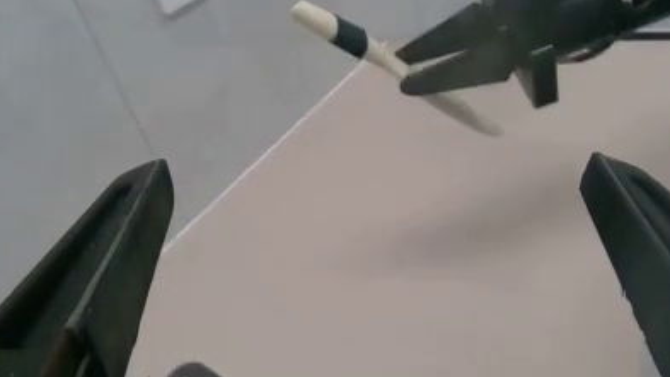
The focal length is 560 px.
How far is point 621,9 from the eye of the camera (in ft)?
1.093

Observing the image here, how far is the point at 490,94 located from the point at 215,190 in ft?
1.484

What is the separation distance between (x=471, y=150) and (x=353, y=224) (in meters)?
0.207

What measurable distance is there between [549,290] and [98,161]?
0.507 metres

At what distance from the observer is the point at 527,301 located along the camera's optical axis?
1.689ft

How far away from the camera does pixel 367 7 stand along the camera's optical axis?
1.077m

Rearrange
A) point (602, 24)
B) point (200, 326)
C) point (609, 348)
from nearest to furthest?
point (602, 24), point (609, 348), point (200, 326)

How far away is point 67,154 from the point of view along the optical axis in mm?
607

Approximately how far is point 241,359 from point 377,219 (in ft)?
0.783

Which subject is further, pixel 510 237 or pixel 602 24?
pixel 510 237

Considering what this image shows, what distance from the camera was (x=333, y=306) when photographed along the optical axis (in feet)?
1.877

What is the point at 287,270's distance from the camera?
0.638 m

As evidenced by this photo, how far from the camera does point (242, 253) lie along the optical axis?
0.686 m

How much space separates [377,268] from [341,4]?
57.4cm

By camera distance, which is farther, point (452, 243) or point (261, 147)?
point (261, 147)

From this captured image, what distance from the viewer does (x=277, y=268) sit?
25.38 inches

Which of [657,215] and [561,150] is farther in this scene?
[561,150]

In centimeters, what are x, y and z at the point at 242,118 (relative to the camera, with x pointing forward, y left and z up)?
(82.9, 13.7, 10.3)

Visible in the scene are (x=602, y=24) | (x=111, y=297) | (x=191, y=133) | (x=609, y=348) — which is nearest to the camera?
(x=111, y=297)

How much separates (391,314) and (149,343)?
261mm

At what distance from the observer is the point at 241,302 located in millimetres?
608

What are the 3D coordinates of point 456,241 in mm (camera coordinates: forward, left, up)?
(612, -134, -59)

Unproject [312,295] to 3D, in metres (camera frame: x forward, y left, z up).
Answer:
(0.592, 0.024, -0.116)
